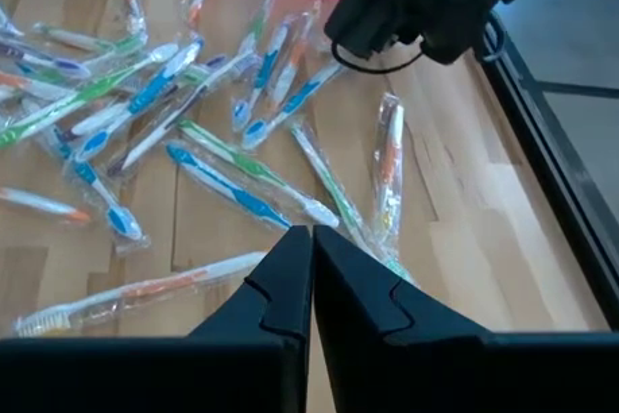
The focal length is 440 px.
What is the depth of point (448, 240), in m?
0.382
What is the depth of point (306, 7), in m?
0.541
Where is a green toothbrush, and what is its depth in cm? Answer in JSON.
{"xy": [194, 131], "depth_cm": 39.1}
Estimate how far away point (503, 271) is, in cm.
37.4
